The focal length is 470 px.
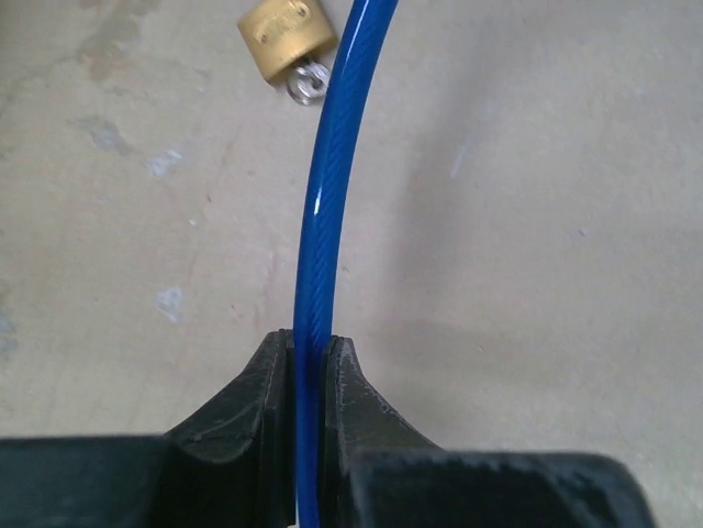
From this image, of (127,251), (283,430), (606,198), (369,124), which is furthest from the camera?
(127,251)

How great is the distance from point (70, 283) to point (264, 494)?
23.2cm

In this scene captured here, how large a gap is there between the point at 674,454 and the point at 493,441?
0.224 feet

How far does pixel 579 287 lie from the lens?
7.60 inches

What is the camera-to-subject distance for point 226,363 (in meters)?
0.225

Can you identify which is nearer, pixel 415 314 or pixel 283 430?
pixel 283 430

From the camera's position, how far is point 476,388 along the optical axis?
0.662 ft

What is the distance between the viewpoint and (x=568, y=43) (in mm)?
193

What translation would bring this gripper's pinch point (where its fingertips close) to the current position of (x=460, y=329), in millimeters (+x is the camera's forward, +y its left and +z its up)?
(55, -59, -2)

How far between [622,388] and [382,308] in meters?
0.101

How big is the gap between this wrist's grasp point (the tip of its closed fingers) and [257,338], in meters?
0.082

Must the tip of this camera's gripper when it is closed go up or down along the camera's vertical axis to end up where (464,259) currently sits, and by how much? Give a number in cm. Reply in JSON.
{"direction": "up", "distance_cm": 2.8}

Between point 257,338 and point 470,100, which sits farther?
point 257,338

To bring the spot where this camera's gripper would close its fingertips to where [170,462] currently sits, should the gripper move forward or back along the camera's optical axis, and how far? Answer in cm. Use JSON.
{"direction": "back", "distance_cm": 11.2}

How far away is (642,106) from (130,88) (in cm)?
23.4

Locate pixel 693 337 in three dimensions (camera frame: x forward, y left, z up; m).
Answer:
(0.184, -0.133, -0.028)

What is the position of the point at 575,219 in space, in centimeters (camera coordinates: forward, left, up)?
(19.3, -9.1, 1.8)

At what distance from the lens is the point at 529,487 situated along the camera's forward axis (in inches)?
1.23

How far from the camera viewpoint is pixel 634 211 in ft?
0.619

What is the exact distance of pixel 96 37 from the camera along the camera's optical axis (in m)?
0.241

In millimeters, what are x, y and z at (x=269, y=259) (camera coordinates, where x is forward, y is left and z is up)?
(221, 39, 2)

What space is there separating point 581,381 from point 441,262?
0.074 meters

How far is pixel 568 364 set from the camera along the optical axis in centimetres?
19.4

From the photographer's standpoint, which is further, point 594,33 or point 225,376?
point 225,376

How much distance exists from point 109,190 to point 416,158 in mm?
157

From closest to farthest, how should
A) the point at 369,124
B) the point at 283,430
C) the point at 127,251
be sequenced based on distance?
the point at 283,430, the point at 369,124, the point at 127,251

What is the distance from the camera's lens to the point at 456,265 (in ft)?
0.667
